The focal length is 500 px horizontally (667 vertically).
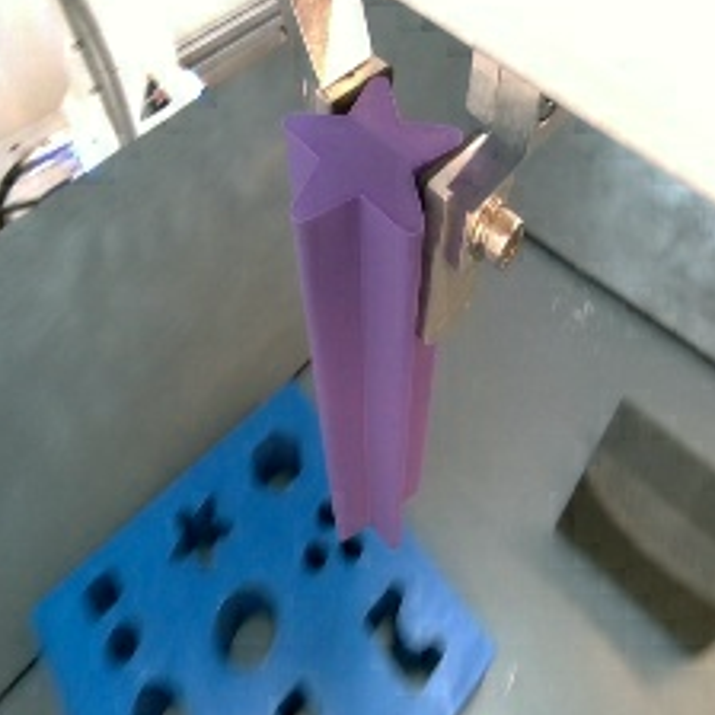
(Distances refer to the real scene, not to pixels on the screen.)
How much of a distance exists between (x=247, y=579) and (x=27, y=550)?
0.167 m

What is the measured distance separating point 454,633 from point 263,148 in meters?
0.355

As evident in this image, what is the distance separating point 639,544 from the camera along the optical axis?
354 millimetres

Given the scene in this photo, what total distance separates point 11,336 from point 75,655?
0.176m

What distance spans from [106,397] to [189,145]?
17.5cm

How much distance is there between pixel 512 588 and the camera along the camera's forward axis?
0.395m

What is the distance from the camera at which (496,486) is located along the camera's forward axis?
43.9 cm

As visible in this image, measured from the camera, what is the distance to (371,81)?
0.431ft

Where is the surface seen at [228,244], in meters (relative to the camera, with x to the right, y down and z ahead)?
(-0.117, -0.077, 0.453)

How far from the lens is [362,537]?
1.199 feet

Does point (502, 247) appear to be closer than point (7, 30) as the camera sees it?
Yes

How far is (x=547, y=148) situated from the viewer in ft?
1.890

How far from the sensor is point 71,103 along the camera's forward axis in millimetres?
565

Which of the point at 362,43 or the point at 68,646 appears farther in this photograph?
the point at 68,646

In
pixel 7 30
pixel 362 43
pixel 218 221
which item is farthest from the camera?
pixel 7 30

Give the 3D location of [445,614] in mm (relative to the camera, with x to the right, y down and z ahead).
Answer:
(60, 132, 338)

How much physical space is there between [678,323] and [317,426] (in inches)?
14.95

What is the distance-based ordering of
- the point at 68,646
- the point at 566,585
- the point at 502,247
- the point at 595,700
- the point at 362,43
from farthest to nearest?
1. the point at 566,585
2. the point at 595,700
3. the point at 68,646
4. the point at 362,43
5. the point at 502,247

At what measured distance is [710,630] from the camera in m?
0.340

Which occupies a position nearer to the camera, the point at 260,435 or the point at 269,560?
the point at 269,560

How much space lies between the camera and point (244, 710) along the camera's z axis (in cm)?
31.2

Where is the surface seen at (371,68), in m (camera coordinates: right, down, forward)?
(0.004, -0.057, 0.132)
